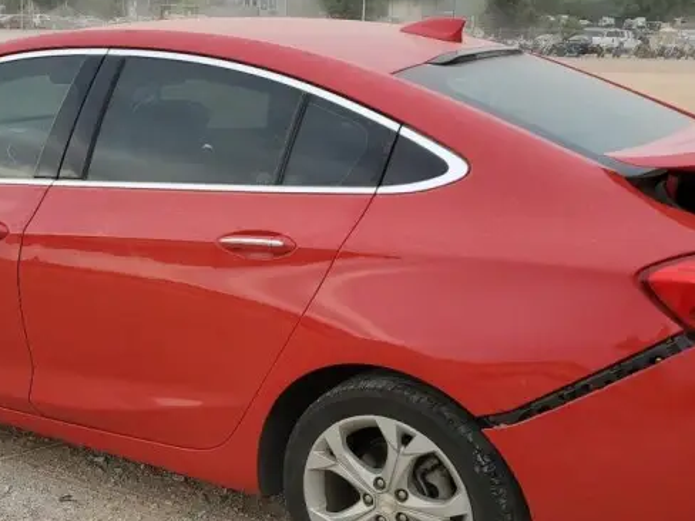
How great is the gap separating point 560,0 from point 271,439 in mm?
72123

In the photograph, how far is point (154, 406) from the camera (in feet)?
10.4

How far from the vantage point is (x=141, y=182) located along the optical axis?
10.4 ft

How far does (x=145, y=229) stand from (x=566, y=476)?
54.3 inches

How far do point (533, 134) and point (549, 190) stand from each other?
0.70 feet

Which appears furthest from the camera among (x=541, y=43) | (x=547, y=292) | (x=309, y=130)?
(x=541, y=43)

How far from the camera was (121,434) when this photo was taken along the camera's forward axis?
3278 millimetres

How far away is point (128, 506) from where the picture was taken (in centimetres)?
352

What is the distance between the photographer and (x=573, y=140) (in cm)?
281

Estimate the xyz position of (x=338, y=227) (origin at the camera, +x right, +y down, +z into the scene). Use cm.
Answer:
(-3, -9, 278)

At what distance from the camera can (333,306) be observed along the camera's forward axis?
2.74 meters

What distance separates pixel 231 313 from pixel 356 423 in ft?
1.53

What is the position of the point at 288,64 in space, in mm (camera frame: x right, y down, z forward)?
(-172, -564, 3038)

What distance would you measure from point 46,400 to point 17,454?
0.62 m

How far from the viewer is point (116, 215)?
3144mm

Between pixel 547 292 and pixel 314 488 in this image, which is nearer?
pixel 547 292

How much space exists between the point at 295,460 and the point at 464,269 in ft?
2.53

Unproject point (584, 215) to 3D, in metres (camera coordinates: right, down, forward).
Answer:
(0.56, -0.11, 2.53)

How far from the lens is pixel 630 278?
243 cm

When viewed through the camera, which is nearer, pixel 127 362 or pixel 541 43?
pixel 127 362

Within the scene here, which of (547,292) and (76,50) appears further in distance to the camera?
(76,50)

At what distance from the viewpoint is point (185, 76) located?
322cm

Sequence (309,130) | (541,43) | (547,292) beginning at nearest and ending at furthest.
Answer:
(547,292), (309,130), (541,43)
